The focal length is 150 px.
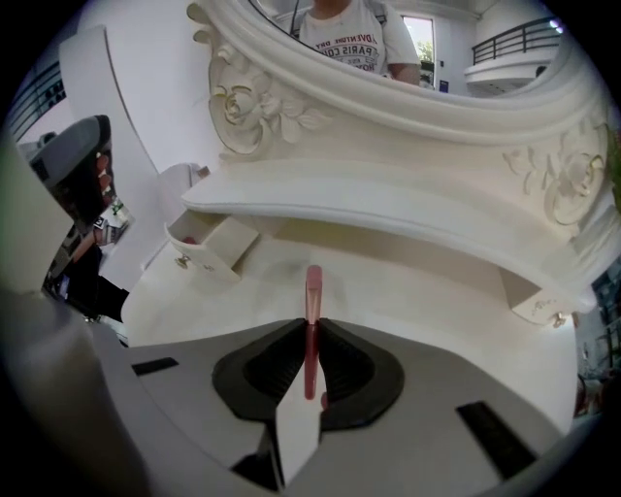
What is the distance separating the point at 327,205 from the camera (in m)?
0.12

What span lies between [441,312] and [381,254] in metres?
0.11

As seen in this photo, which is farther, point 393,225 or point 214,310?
point 214,310

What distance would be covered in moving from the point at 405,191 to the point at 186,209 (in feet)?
1.10

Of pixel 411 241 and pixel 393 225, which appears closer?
pixel 393 225

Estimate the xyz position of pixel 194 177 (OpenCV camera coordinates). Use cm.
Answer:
(-38.5, -22.9, 37.4)

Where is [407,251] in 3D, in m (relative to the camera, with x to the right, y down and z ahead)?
(0.135, 0.006, 0.189)

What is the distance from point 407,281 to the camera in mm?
164

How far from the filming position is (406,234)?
0.338ft

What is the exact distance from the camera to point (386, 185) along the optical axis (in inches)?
5.27

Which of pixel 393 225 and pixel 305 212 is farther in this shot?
pixel 305 212

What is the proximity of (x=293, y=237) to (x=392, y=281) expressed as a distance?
15.7cm

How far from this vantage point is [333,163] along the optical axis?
0.18 m

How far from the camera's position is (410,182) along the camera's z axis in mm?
137

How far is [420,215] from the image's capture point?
0.332 ft

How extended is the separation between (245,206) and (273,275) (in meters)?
0.10

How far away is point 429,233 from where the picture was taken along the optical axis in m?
0.09

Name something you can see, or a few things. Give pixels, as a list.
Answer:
- slim pink makeup stick [312, 292]
